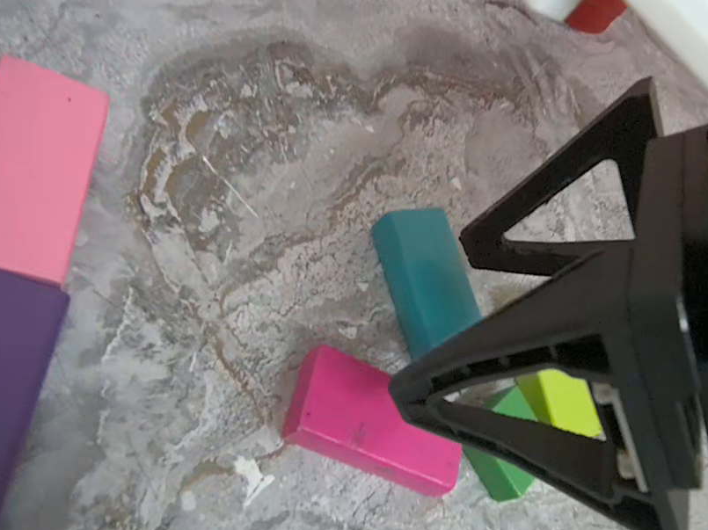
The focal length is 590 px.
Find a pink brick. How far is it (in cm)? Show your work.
Position in the image: (345, 421)
Edges: (295, 389), (460, 452)
Apparent size = sqrt((460 - 295)^2 + (452 - 389)^2) = 177 px
True size: about 6.0 cm
Depth = focal length * true size / apparent size = 590 * 6.0 / 177 = 20.0 cm
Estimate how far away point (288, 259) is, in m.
0.21
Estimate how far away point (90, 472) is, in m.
0.16
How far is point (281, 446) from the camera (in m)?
0.19
